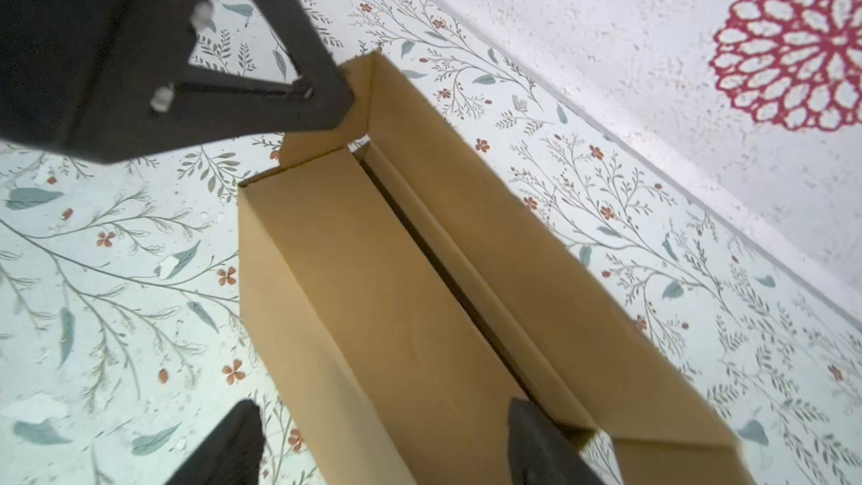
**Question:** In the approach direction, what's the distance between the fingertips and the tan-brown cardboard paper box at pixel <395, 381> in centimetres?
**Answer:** 2.5

